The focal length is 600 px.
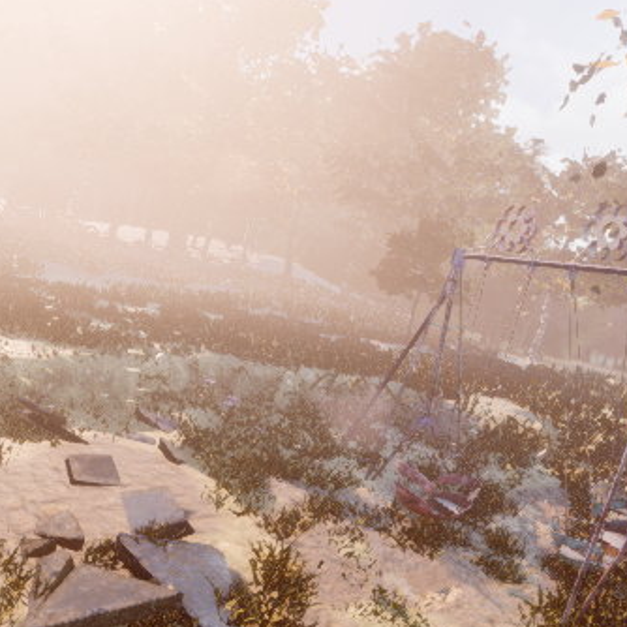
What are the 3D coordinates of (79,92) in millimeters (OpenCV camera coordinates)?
(-21435, -20281, 52913)

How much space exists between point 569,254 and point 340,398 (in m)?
37.3

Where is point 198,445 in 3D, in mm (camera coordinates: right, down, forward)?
(-2902, 3240, 15060)

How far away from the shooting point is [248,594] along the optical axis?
9293mm

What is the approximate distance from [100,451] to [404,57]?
70.9 metres

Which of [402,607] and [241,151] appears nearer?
[402,607]

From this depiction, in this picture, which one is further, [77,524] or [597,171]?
[597,171]

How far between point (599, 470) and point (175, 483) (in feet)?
48.2

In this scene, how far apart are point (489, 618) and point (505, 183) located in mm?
49101

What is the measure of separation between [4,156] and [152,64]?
68.2ft

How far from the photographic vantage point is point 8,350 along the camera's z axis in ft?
55.9

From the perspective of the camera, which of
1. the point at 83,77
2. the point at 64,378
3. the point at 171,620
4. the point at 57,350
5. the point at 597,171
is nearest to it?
the point at 171,620

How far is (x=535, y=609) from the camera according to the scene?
1101 cm

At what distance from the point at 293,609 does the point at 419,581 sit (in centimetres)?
408

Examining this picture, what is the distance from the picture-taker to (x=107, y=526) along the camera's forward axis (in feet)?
33.9

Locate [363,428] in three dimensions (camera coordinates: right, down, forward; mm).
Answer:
(1562, 3655, 19741)

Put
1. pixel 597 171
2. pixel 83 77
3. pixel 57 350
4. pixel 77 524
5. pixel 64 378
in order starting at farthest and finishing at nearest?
1. pixel 83 77
2. pixel 57 350
3. pixel 64 378
4. pixel 597 171
5. pixel 77 524

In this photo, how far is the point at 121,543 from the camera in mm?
9163

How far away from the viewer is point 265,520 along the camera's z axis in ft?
38.2

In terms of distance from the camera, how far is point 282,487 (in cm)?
1388

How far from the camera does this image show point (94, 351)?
18.9m

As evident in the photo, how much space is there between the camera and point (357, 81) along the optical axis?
249ft

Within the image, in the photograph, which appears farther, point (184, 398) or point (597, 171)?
point (184, 398)
